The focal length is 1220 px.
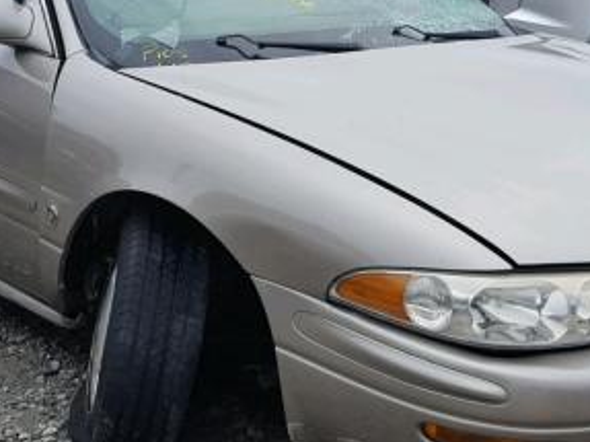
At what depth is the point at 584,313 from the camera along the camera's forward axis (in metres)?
2.38

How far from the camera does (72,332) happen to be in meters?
3.79

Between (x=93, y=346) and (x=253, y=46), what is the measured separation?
0.89 metres

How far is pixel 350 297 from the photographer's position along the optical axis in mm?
2475

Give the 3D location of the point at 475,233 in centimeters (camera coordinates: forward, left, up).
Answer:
(241, -36, -2)

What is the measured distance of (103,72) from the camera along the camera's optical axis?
308 cm

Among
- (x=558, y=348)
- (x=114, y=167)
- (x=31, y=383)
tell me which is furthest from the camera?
(x=31, y=383)

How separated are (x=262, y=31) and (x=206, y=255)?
0.78m

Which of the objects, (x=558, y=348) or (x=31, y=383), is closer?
(x=558, y=348)

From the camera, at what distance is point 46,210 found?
317cm

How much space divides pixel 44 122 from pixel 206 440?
0.92 m

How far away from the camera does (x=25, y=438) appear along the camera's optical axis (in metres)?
3.18

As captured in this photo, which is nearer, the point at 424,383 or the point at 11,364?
the point at 424,383

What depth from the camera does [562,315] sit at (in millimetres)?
2372

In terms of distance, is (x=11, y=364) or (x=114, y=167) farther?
(x=11, y=364)

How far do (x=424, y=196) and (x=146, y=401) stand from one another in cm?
86

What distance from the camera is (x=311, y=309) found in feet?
8.30

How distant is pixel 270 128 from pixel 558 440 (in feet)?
3.00

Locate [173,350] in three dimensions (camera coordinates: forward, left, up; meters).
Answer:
(2.84, 0.28, -0.30)

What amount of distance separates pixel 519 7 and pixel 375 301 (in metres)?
4.48

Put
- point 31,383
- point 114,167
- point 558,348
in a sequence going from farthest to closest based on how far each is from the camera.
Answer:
point 31,383 → point 114,167 → point 558,348

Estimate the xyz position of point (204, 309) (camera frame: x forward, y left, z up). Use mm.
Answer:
(2836, 208, -203)

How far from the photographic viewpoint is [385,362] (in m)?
2.42
